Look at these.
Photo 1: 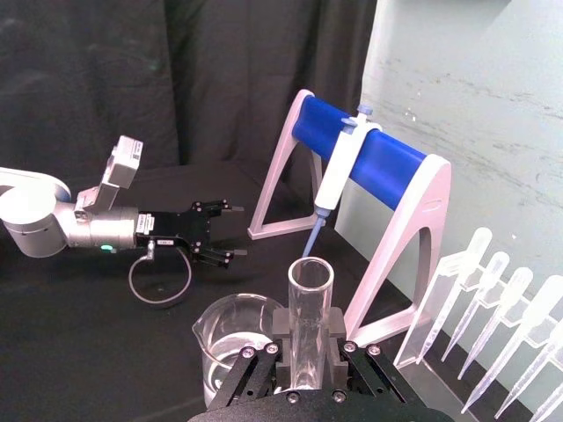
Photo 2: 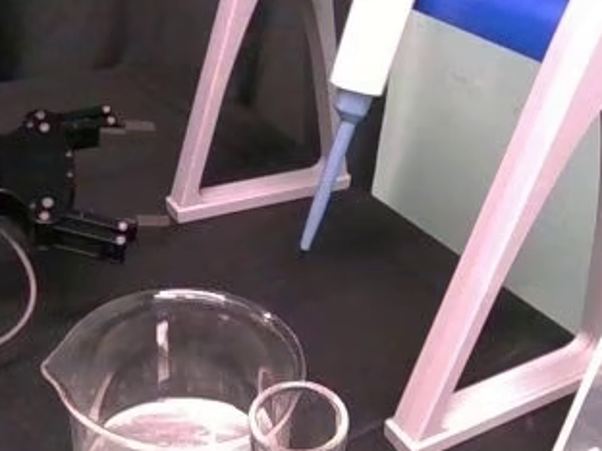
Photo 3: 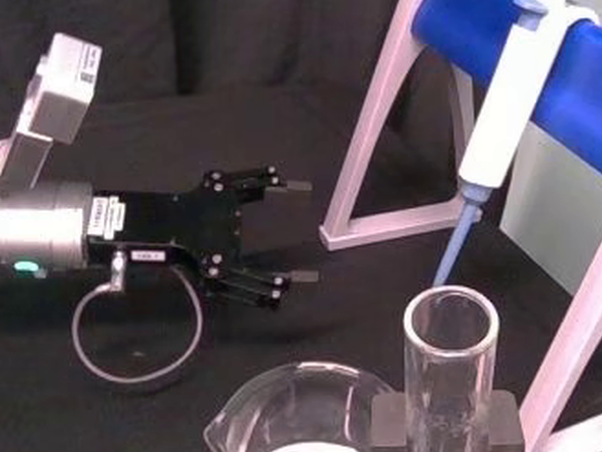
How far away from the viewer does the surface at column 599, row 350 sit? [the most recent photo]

0.562 m.

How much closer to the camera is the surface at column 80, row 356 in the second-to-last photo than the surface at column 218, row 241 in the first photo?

0.350 m.

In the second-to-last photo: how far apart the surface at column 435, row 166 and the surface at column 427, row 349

0.653 m.

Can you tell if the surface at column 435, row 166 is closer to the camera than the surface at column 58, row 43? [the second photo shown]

No.

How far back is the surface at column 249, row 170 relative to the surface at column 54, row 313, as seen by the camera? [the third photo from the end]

0.437 m.

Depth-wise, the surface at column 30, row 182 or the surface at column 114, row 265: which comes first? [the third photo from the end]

The surface at column 30, row 182.

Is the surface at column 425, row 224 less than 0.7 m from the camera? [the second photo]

No.

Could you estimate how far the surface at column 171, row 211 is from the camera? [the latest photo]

0.495 m.

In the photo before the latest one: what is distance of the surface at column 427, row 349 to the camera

0.397 m.

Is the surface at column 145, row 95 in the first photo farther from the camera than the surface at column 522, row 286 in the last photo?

Yes.

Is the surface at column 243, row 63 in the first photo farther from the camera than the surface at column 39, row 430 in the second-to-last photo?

Yes.

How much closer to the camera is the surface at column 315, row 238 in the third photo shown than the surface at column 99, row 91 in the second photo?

0.141 m.

